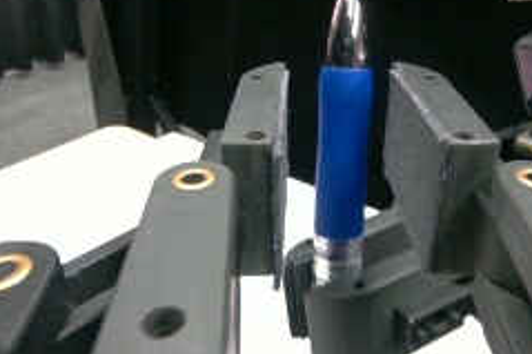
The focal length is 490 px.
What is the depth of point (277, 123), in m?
0.09
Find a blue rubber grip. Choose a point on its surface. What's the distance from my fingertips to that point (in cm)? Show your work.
Where the fingertips would meet: at (326, 106), depth ~ 10.8 cm
Blue rubber grip: at (346, 85), depth ~ 11.0 cm
Ahead = object depth - fingertip depth = 11.0 - 10.8 = 0.2 cm
Right of the fingertips ~ 0.5 cm
Down from the fingertips ~ -0.5 cm
Straight-line distance = sqrt(ahead**2 + right**2 + down**2) = sqrt(0.2**2 + 0.5**2 + (-0.5)**2) = 0.7 cm
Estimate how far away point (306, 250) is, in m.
0.13
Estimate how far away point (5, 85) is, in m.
2.17
